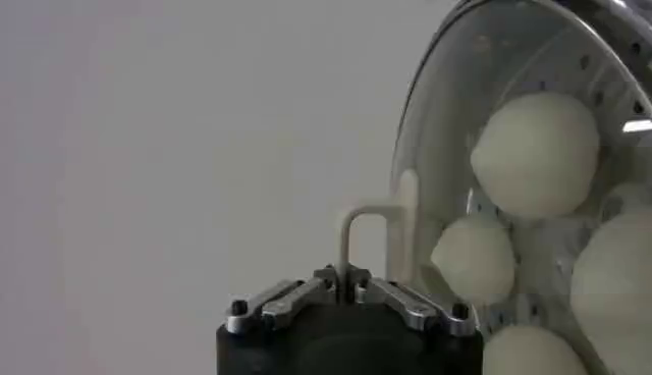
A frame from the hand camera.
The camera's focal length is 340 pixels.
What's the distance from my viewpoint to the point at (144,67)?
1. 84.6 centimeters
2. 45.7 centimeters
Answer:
2. 45.7 centimeters
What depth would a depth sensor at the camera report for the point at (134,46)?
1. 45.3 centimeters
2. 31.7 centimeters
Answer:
1. 45.3 centimeters
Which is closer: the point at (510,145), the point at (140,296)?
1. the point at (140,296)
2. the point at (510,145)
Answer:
2. the point at (510,145)
